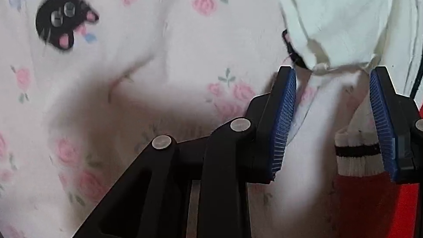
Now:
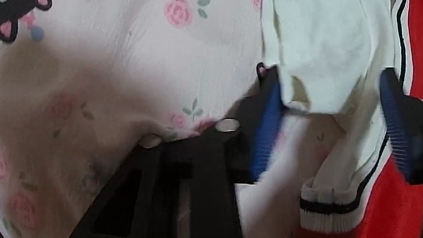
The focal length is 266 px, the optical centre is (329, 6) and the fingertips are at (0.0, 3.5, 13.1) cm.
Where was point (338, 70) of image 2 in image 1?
[357, 25]
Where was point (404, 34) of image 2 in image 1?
out of view
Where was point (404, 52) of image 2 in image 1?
out of view
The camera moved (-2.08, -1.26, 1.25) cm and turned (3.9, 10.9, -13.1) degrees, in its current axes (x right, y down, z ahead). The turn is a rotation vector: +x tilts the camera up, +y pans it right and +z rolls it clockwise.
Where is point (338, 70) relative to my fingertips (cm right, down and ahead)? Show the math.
Same point in image 1: (357, 25)
Lens distortion: small
Without the rotation = (357, 25) rotated by (-3.9, -10.9, 13.1) degrees = (300, 43)
Shift in x = 300 - 338 = -38 px
Pixels from centre = 300 - 329 = -29 px
Depth = (focal length * move right - pixels from centre * move ahead) / shift = (266 * (-2.08) - (-29) * 1.25) / (-38) = (-553.28 - (-36.25)) / (-38) = -517.03 / (-38) = 13.6 cm
Right of the camera = (x - centre x) * depth / focal length = (338 - 329) * 13.6 / 266 = 0.5 cm
Down from the camera = (y - centre y) * depth / focal length = (70 - 6) * 13.6 / 266 = 3.3 cm
Offset = (right, down, depth) - fingertips = (0.5, 3.3, 13.6) - (0.0, 3.5, 13.1) = (0.5, -0.2, 0.5) cm
Between the fingers? maybe
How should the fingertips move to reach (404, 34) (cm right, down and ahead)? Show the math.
Same point in image 1: out of view, so can't triangulate
Estimated depth ~ 20.7 cm
Right of the camera ~ 6.0 cm
Down from the camera ~ 2.2 cm
Offset = (right, down, depth) - fingertips = (6.0, 2.2, 20.7) - (0.0, 3.5, 13.1) = (6.0, -1.3, 7.6) cm
Between the fingers? no
